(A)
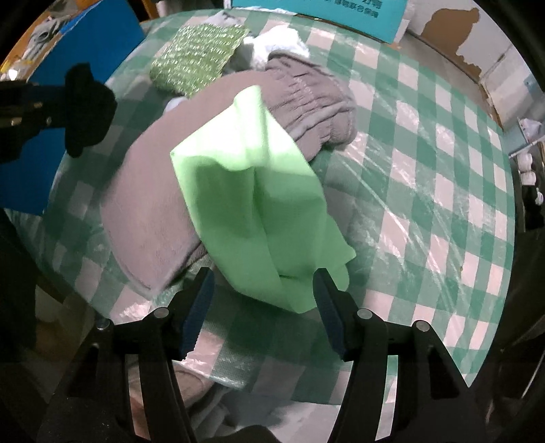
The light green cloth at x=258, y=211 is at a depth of 12.2 cm.
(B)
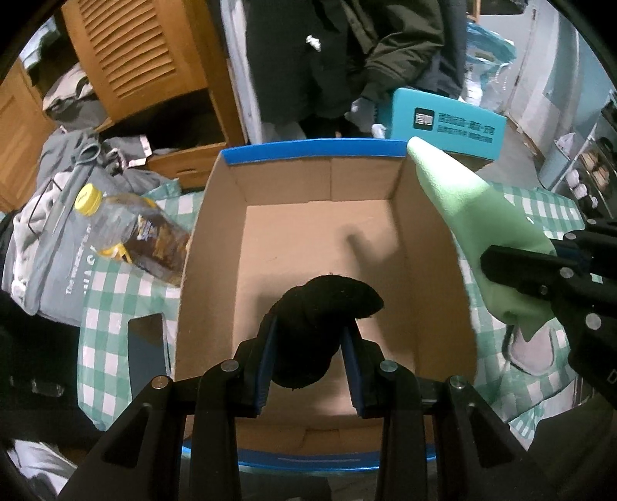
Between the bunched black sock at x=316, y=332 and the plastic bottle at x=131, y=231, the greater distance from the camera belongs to the plastic bottle.
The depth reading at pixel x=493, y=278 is 9.1 cm.
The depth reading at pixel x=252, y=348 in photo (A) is 12.6 cm.
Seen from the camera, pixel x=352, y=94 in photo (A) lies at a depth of 11.7 cm.
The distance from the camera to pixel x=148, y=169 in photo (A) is 11.8 cm.
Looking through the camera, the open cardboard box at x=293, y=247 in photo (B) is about 30.8 cm away.
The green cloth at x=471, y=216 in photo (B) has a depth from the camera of 9.4 cm.
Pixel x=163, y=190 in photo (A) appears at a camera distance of 11.7 cm.
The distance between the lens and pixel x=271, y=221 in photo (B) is 32.7 cm.
